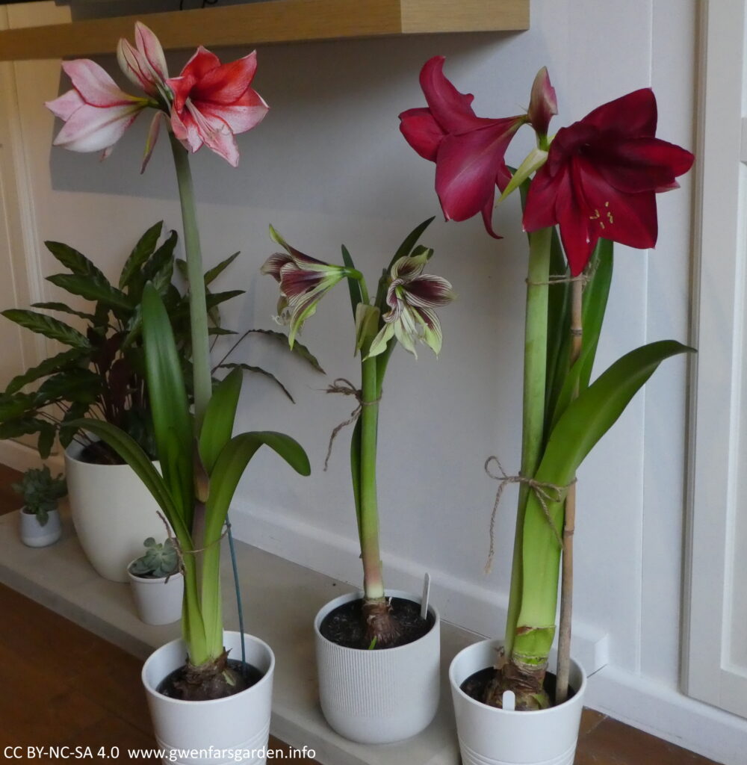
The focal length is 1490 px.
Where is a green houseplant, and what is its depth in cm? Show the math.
Position in the image: (214, 409)
Opposite edges: (138, 23), (224, 745)
Size in pixels = sqrt((224 - 138)^2 + (745 - 23)^2) = 727 px
True size ≈ 79.9 cm
Distance from the camera = focal length * true size / size in pixels = 1490 * 79.9 / 727 = 163.8 cm
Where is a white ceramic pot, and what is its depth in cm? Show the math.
Position in the image: (379, 681)
Opposite edges: (319, 677), (440, 688)
Size in pixels = sqrt((440 - 319)^2 + (688 - 677)^2) = 121 px
True size ≈ 14.0 cm
Distance from the camera = focal length * true size / size in pixels = 1490 * 14.0 / 121 = 172.4 cm
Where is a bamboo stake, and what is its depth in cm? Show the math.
Position in the image: (571, 515)
Opposite edges: (561, 701), (580, 279)
Size in pixels = sqrt((580 - 561)^2 + (701 - 279)^2) = 422 px
True size ≈ 46.0 cm
Distance from the camera = focal length * true size / size in pixels = 1490 * 46.0 / 422 = 162.4 cm
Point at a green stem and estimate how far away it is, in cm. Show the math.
Position in the image: (529, 403)
Opposite edges: (509, 654), (542, 231)
Size in pixels = sqrt((542 - 509)^2 + (654 - 231)^2) = 424 px
True size ≈ 45.0 cm
Distance from the camera = focal length * true size / size in pixels = 1490 * 45.0 / 424 = 158.1 cm
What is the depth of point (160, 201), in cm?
224.8
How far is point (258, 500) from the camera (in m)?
2.27
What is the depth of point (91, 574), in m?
2.18
